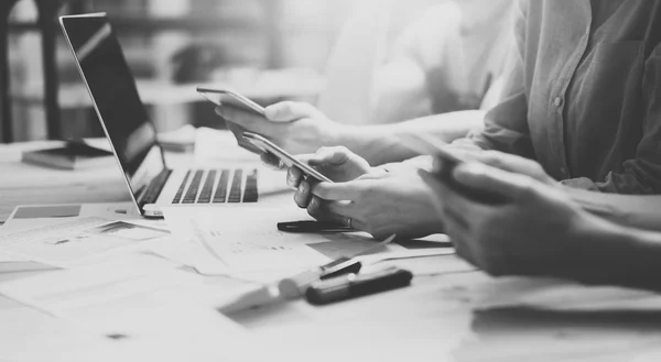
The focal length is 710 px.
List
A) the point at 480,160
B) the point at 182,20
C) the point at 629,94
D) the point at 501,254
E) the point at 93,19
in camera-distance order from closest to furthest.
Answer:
the point at 501,254 < the point at 480,160 < the point at 629,94 < the point at 93,19 < the point at 182,20

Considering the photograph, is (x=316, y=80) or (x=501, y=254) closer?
(x=501, y=254)

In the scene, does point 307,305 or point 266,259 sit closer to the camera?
point 307,305

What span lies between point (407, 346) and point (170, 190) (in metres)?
0.70

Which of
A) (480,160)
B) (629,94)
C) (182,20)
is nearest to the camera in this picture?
(480,160)

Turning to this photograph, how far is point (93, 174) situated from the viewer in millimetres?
1447

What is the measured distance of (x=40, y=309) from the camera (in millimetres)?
724

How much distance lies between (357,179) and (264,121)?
0.42 metres

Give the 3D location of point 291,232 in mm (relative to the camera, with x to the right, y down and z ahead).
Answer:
(-55, 72, 1000)

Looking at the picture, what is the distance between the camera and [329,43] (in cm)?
356

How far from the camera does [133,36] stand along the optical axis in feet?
10.7

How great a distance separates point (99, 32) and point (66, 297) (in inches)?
26.6

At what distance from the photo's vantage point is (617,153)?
1.11 m

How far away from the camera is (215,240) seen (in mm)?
937

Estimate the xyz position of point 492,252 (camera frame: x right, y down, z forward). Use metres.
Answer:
(0.14, 0.06, 0.63)

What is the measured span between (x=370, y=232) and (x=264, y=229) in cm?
15

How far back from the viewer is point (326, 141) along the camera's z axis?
139 cm

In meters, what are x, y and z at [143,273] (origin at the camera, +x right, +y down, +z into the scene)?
(-0.22, 0.11, 0.83)

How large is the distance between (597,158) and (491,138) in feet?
0.71

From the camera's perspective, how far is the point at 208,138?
1.77 m

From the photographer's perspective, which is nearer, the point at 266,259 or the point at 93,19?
the point at 266,259

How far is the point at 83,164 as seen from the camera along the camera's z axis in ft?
4.89

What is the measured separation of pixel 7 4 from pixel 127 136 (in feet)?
3.09
